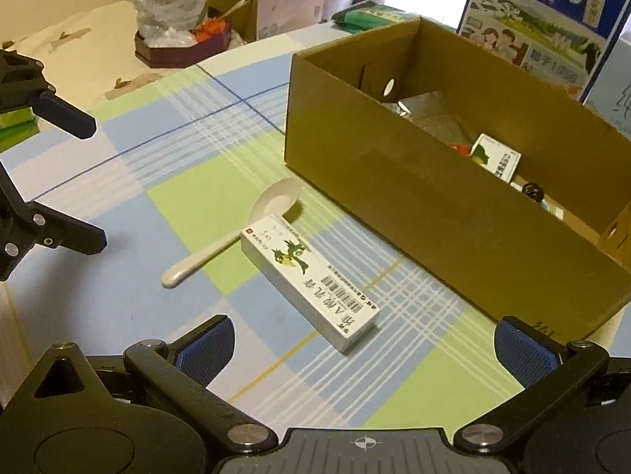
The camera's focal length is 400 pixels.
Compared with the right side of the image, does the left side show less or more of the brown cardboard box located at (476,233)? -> less
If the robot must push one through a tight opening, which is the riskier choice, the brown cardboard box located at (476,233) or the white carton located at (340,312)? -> the brown cardboard box
